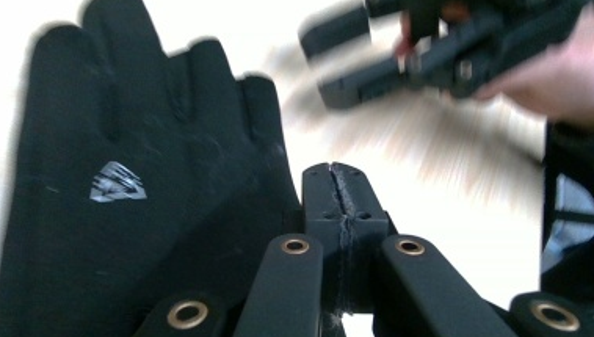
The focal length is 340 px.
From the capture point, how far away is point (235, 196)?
16.7cm

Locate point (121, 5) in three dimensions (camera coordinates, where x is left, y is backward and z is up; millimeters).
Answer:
(100, -194, 93)

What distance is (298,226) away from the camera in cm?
9.5

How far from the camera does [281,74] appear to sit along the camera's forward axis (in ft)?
0.739

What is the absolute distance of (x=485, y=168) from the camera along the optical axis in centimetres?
26.1

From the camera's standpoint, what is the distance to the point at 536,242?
9.47 inches

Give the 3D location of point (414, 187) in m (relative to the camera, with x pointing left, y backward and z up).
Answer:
(-0.076, -0.220, -0.012)

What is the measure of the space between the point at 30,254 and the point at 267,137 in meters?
0.115

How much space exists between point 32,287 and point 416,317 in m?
0.106

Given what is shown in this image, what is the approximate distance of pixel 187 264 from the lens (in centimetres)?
13.5

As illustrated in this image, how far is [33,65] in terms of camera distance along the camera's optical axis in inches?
6.06

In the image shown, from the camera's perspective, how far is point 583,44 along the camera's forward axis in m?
0.173

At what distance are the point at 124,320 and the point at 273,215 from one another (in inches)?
3.16

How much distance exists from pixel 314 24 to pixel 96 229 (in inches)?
5.71

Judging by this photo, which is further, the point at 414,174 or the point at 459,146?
the point at 459,146

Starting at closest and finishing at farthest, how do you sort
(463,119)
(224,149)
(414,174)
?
(224,149)
(414,174)
(463,119)

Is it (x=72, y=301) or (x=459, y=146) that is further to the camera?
(x=459, y=146)

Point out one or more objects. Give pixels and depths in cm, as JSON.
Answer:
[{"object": "glove", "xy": [126, 218], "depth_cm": 13.3}]
